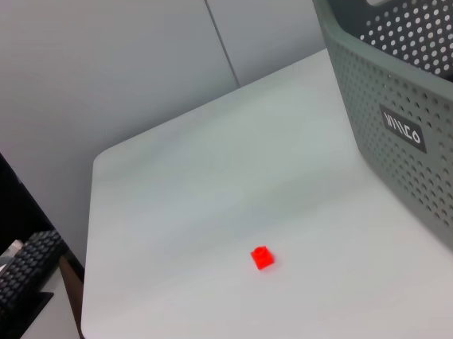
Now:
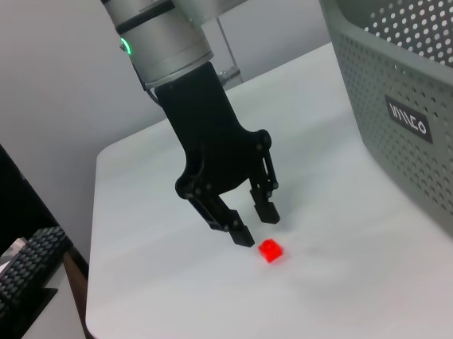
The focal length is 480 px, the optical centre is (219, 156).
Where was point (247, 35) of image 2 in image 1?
[244, 40]
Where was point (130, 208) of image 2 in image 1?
[126, 213]
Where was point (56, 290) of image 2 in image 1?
[51, 294]
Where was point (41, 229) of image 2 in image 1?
[36, 233]
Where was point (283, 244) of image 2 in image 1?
[275, 251]
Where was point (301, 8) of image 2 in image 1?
[298, 14]
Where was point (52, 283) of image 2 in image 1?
[48, 287]
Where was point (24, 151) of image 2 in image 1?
[20, 155]
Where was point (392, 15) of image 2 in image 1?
[388, 23]
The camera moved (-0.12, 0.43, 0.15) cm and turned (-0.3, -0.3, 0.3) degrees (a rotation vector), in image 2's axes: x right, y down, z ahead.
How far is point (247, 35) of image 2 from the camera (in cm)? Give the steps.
Same point in image 1: (244, 40)
Lens distortion: small
Corrected for the turn = (244, 40) rotated by (0.3, 0.3, -0.3) degrees = (246, 37)
Disparity in y = 37 - 35 = 2 px, too small to triangulate
Depth ≈ 82.8 cm
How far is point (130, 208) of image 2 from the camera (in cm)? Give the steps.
Same point in image 1: (126, 213)
Lens distortion: small
Corrected for the turn = (126, 213) rotated by (0.3, 0.3, -0.3) degrees = (129, 211)
Disparity in y = 211 - 208 = 3 px, too small to triangulate
Depth ≈ 61.4 cm
